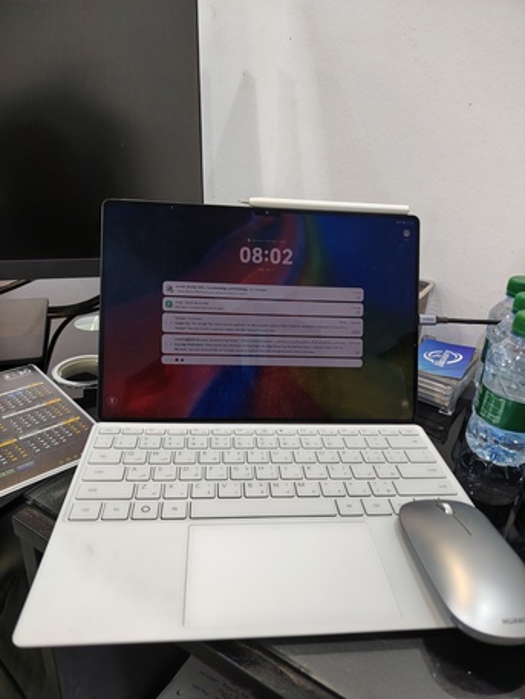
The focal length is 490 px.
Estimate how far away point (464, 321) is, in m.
0.457
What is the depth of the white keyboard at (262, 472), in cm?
37.8
